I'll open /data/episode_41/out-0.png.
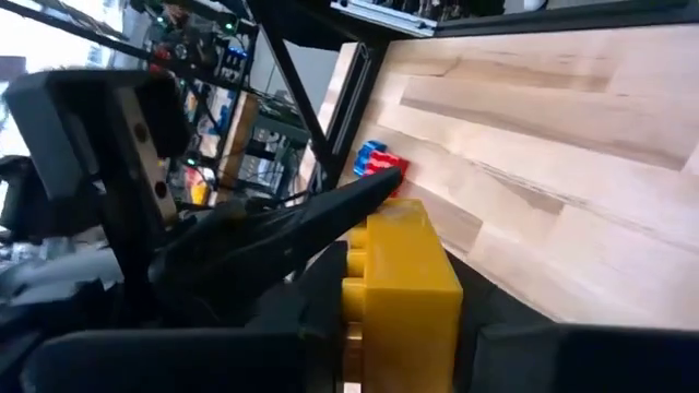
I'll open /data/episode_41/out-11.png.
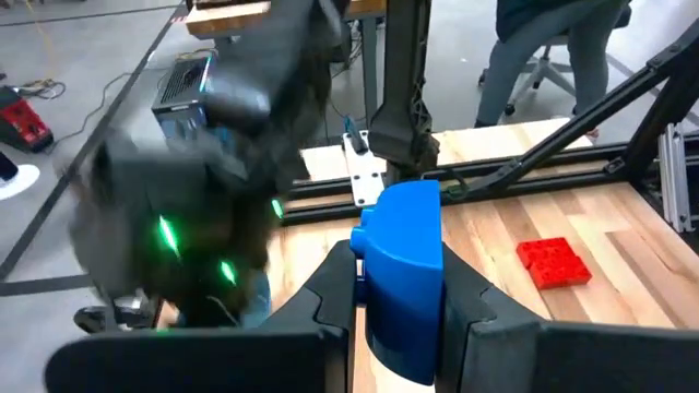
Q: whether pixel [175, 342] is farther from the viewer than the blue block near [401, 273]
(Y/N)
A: N.
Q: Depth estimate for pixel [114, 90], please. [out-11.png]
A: That's 2660 mm.
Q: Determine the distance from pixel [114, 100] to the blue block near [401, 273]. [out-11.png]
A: My estimate is 3117 mm.
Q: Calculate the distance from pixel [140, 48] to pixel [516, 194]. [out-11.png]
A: It comes to 3630 mm.
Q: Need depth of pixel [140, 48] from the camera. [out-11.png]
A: It's roughly 3147 mm from the lens.
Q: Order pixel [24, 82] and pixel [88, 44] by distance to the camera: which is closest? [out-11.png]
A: pixel [24, 82]
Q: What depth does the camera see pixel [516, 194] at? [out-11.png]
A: 560 mm from the camera.
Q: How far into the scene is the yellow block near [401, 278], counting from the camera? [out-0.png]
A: 71 mm from the camera.
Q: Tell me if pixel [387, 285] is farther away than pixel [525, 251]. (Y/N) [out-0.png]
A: N.
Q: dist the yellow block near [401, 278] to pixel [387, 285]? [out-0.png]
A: About 5 mm apart.
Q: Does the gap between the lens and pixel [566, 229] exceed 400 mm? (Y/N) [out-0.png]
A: N.
